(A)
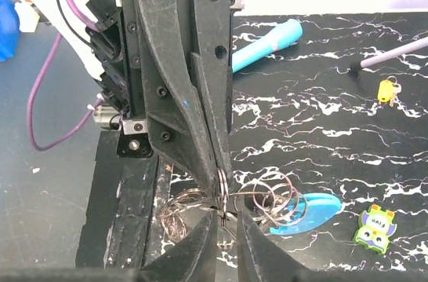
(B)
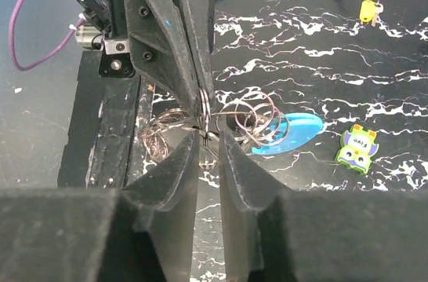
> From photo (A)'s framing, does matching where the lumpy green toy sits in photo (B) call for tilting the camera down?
yes
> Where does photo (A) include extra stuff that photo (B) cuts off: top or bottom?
top
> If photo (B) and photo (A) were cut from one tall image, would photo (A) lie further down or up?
up
